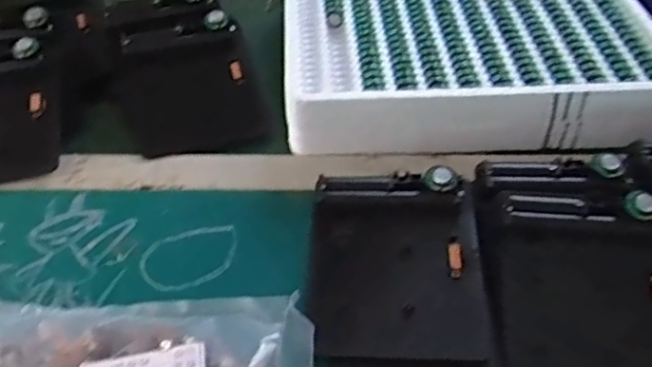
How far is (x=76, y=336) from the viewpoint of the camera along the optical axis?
1.203ft

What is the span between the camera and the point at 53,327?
37.0 cm

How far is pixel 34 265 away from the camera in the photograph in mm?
419

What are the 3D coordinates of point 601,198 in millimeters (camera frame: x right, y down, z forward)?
(182, 10, 404)

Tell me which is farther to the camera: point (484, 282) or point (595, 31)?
point (595, 31)

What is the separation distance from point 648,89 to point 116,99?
0.437m

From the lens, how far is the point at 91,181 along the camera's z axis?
18.86 inches

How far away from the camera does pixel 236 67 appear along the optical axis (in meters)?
0.534

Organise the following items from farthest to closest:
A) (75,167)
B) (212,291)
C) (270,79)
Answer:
(270,79)
(75,167)
(212,291)

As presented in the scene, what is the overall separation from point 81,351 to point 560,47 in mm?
435

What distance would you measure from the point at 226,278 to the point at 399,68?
0.731 feet

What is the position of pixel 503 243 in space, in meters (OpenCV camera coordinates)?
(0.116, 0.039, 0.399)

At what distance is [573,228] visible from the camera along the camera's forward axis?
0.396 meters

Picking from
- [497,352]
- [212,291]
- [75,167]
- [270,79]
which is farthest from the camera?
[270,79]

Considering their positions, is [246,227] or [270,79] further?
[270,79]

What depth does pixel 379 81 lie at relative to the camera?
19.13 inches

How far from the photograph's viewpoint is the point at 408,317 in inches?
14.68

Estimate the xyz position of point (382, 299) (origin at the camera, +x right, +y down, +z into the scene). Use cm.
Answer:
(3.5, 7.2, 37.9)

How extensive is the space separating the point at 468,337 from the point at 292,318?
0.106 metres

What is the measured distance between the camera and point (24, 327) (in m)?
0.368

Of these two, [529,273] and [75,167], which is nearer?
[529,273]

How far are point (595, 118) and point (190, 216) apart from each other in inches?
12.83

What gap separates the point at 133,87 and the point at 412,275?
30.2 centimetres
